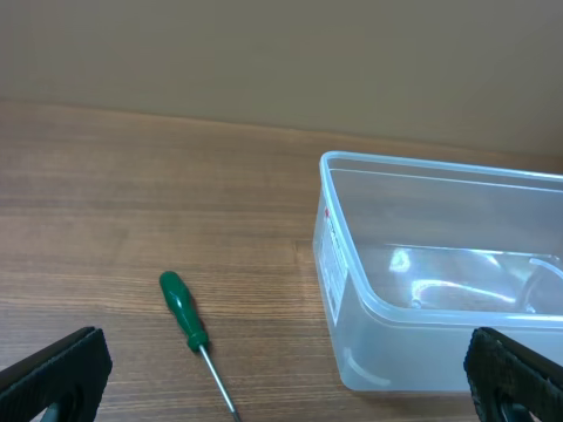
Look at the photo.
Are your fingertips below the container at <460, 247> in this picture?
Yes.
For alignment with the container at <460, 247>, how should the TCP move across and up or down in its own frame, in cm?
Right by 17.9 cm / down by 13.9 cm.
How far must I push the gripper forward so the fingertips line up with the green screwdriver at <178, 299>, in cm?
15.6 cm.
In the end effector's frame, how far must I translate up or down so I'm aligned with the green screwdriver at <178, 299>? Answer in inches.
Down by 4.4 in.
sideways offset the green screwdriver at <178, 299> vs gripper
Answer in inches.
Left by 3.3 in.
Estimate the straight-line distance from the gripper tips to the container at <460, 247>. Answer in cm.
35.6 cm.
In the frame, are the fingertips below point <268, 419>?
No.
